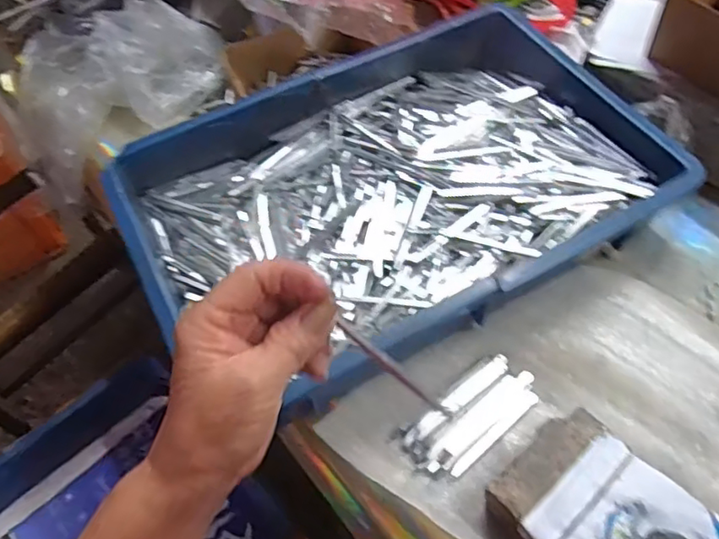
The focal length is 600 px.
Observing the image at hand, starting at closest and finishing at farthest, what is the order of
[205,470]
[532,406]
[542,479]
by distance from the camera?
[205,470], [542,479], [532,406]

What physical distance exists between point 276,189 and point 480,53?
0.257 meters

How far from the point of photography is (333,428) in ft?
1.460

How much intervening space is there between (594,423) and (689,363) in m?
0.103

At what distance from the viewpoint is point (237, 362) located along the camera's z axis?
0.891 ft

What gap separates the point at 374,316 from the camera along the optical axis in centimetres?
46.8

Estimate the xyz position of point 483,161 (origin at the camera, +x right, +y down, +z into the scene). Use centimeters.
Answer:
(11.0, -9.5, 52.5)

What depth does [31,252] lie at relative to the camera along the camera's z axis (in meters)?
1.172

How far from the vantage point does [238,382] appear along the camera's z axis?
26.6 centimetres

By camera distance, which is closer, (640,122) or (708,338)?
(708,338)

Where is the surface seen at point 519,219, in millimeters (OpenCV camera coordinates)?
(134, -42, 496)

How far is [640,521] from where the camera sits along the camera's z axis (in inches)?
14.23

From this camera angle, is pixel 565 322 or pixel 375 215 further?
pixel 375 215

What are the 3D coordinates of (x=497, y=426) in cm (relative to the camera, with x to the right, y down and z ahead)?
(10.1, 11.4, 43.6)

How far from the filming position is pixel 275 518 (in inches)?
25.89

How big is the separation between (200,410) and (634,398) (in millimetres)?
322

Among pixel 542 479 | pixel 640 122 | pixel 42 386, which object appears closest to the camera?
pixel 542 479

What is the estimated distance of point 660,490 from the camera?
0.370m

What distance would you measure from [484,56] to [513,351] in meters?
0.321

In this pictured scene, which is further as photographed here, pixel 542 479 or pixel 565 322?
pixel 565 322

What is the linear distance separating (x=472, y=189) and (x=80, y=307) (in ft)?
2.519

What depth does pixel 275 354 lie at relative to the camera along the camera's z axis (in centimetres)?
27.8

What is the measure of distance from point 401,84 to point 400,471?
0.378 meters
